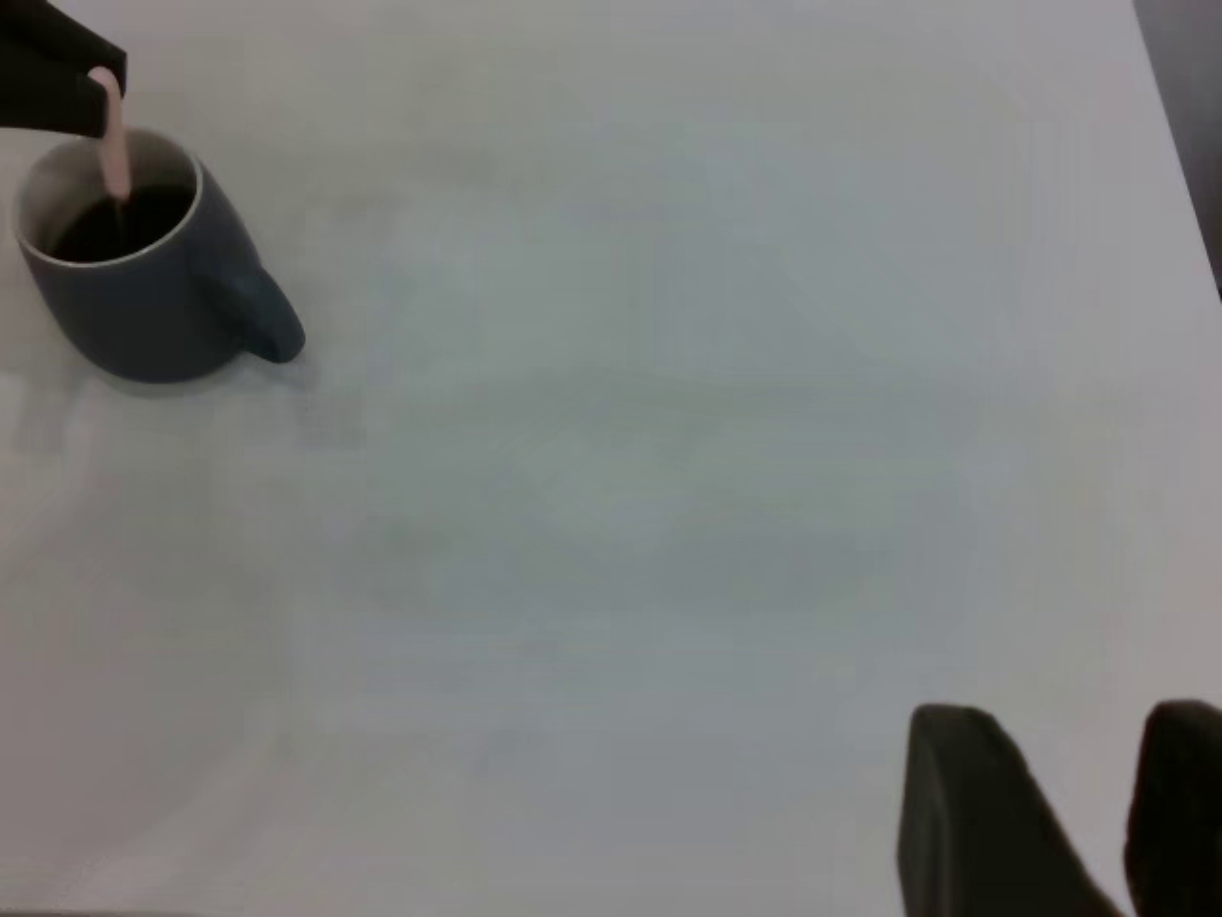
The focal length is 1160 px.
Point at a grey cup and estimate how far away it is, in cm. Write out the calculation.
Location: (142, 289)
Opposite edges: (56, 322), (237, 215)
Size in the image = √((237 - 56)² + (322 - 215)²) = 210 px
Actual size ≈ 9.8 cm
Distance = focal length × actual size / size in the image = 1160 × 9.8 / 210 = 54.1 cm
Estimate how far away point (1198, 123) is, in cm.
103.5
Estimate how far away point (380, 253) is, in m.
0.610
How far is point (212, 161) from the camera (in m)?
0.638
